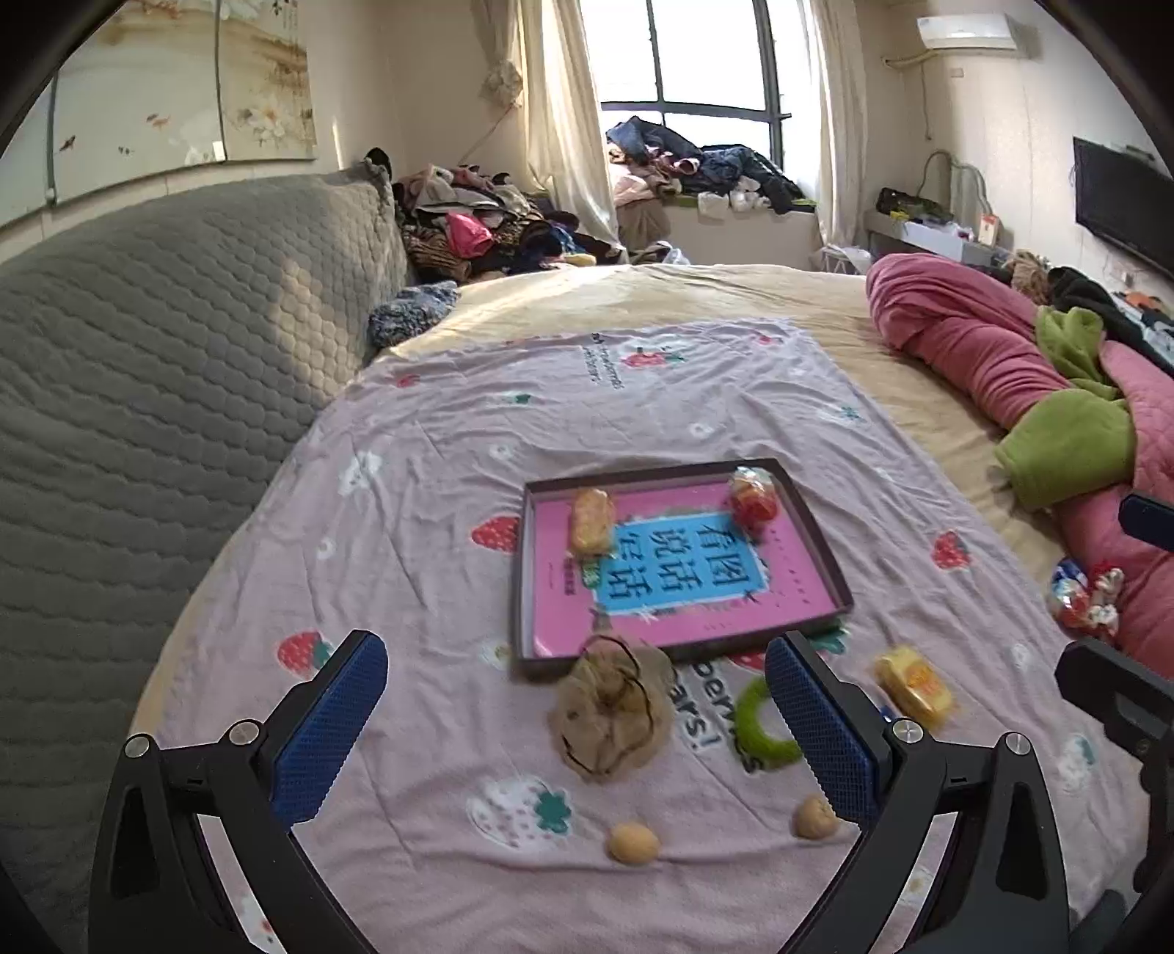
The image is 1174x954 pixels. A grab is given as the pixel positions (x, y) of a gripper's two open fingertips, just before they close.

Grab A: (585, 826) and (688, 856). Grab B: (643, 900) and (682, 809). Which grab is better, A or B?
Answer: A

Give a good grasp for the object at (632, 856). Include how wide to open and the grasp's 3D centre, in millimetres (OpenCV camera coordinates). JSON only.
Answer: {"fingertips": [[597, 831], [672, 859]], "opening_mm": 58, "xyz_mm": [38, 236, 245]}

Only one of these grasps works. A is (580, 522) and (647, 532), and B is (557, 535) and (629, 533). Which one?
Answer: B

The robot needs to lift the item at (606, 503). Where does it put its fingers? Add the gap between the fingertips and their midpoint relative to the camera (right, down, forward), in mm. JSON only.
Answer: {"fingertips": [[563, 529], [623, 529]], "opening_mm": 65, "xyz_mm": [14, 28, 484]}

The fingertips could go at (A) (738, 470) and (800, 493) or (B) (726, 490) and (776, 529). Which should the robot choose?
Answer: B

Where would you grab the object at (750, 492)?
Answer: [[713, 500], [789, 513]]

